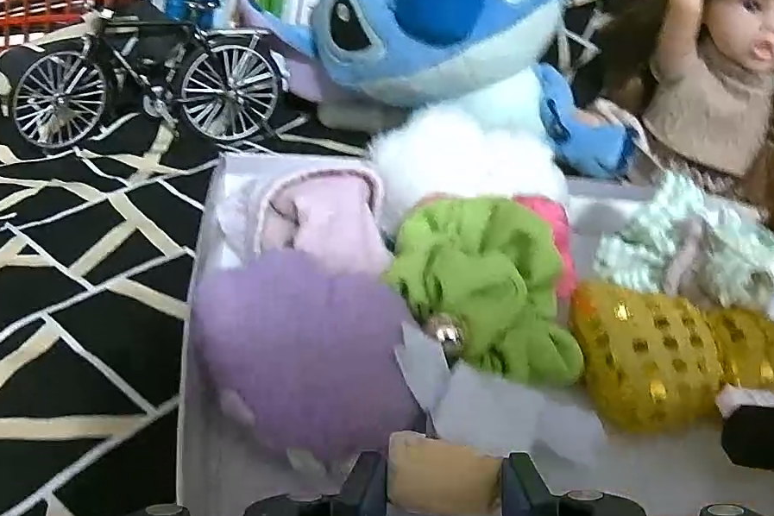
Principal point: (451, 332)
Suppose the camera sits at the origin with axes x right, y down, z forward. Where, in m, is the purple pom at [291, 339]?
-0.046, 0.007, 0.186
Could you estimate the x, y, z coordinates of the Stitch plush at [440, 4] relative to the camera? I'd like them in m, and the axes are x right, y down, z forward.
-0.004, -0.161, 0.308
